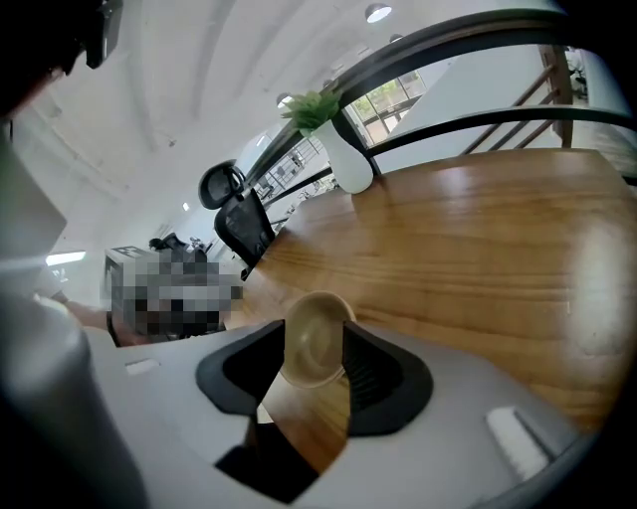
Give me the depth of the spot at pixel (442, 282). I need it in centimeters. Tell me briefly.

I'd say 14.8 cm.

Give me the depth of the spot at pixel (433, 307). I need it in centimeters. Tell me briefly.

I'd say 14.0 cm.

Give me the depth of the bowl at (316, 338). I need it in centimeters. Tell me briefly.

I'd say 20.3 cm.

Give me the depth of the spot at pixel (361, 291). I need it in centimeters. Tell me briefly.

I'd say 21.9 cm.

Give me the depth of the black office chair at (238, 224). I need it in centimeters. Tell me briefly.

I'd say 64.8 cm.

